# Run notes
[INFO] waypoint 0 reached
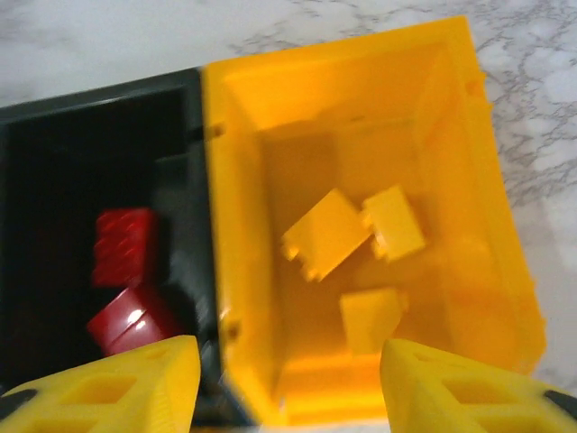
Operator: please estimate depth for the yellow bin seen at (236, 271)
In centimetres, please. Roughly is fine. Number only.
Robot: 15
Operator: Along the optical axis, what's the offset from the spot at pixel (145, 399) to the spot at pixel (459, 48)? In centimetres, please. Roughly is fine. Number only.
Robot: 9
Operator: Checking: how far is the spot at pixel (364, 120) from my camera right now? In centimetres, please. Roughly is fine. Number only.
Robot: 22
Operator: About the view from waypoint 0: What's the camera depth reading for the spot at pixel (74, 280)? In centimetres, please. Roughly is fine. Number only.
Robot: 21
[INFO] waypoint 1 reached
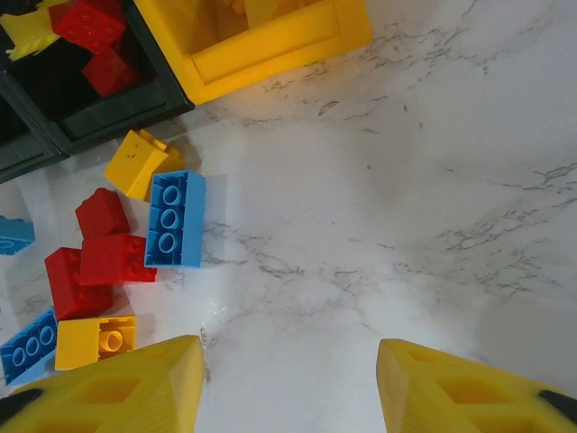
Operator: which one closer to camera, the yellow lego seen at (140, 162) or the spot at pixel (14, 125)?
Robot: yellow lego seen at (140, 162)
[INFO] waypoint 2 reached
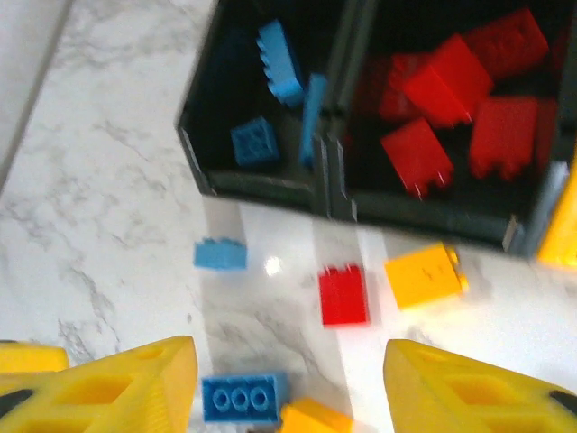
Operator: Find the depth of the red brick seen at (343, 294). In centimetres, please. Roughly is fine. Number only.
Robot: 25
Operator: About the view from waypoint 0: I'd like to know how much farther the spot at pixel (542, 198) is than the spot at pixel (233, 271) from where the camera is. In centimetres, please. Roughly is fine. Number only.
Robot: 6
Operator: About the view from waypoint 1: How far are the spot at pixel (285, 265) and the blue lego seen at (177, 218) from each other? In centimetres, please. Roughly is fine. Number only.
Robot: 8
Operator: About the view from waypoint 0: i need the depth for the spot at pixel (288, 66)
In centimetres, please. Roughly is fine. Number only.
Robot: 16
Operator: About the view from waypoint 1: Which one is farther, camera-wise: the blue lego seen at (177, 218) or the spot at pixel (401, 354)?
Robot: blue lego seen at (177, 218)
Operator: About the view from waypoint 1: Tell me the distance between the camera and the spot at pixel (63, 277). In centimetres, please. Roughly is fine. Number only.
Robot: 25
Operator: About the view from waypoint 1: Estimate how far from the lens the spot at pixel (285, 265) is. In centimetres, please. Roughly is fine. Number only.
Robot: 22
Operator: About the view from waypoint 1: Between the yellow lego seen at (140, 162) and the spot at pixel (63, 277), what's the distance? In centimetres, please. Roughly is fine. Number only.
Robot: 10
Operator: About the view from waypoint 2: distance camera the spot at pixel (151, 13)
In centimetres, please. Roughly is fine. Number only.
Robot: 43
